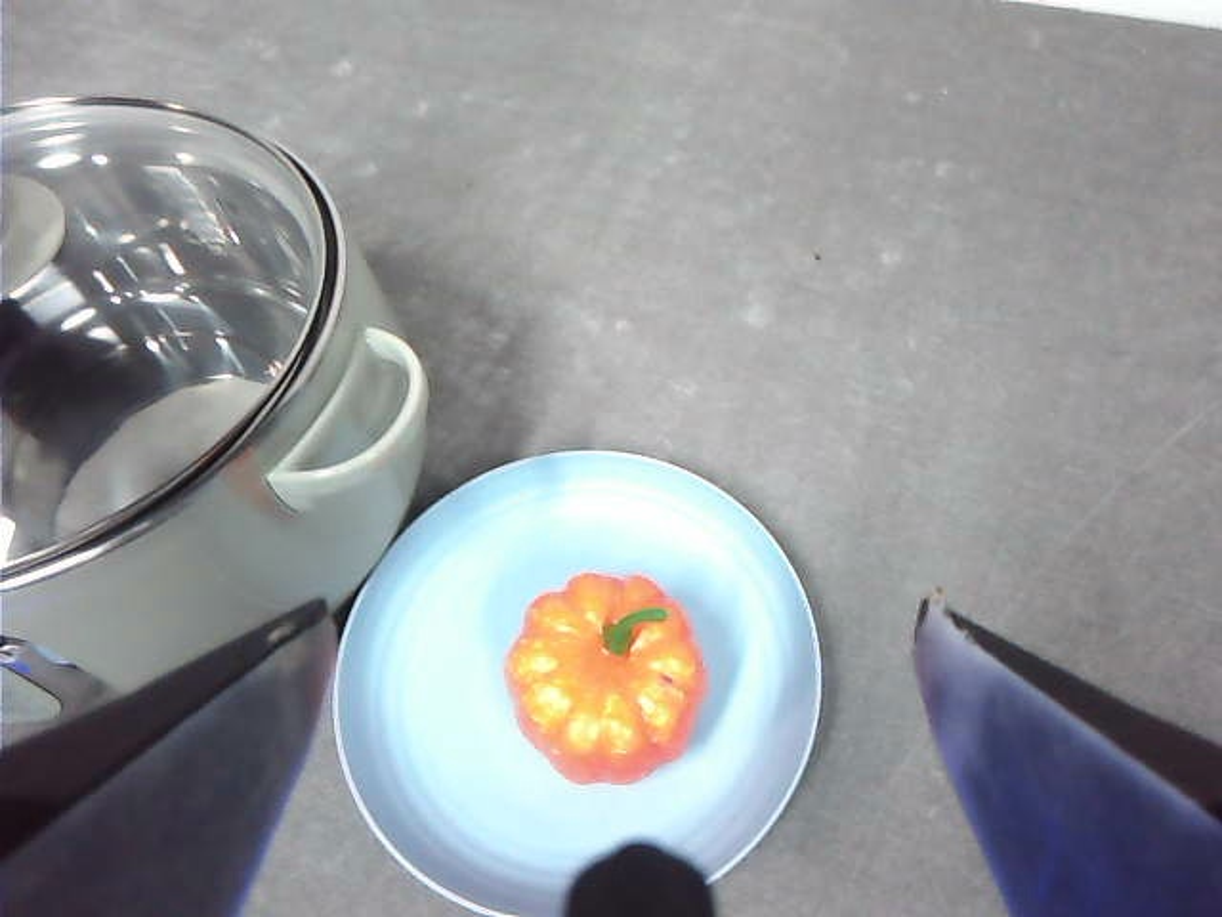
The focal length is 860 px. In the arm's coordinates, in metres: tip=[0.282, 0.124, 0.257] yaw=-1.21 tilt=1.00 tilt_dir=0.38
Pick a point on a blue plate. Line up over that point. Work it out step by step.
Blue plate: at (461, 797)
Spot straight below the gripper: (635, 893)
Error right in the picture: about -0.071 m
Error up in the picture: about 0.035 m
Picture right, in the arm's axes = (cos(yaw), sin(yaw)) = (cos(-1.21), sin(-1.21)) = (0.353, -0.936)
Picture up, in the arm's axes = (-sin(yaw), cos(yaw)) = (0.936, 0.353)
Move = error right * picture right + error up * picture up = -0.071 * (0.353, -0.936) + 0.035 * (0.936, 0.353) = (0.008, 0.079) m
Target = tip + move = (0.282, 0.124) + (0.008, 0.079) = (0.290, 0.203) m
Length of the move = sqrt(0.008^2 + 0.079^2) = 0.079 m
Already lined up (within 0.02 m)? 0.079 >= 0.02, so no
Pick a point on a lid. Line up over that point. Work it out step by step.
Lid: at (163, 268)
Spot straight below the gripper: (635, 893)
Error right in the picture: about -0.228 m
Error up in the picture: about 0.259 m
Picture right, in the arm's axes = (cos(yaw), sin(yaw)) = (cos(-1.21), sin(-1.21)) = (0.353, -0.936)
Picture up, in the arm's axes = (-sin(yaw), cos(yaw)) = (0.936, 0.353)
Move = error right * picture right + error up * picture up = -0.228 * (0.353, -0.936) + 0.259 * (0.936, 0.353) = (0.162, 0.305) m
Target = tip + move = (0.282, 0.124) + (0.162, 0.305) = (0.444, 0.429) m
Length of the move = sqrt(0.162^2 + 0.305^2) = 0.345 m
Already lined up (within 0.02 m)? 0.345 >= 0.02, so no
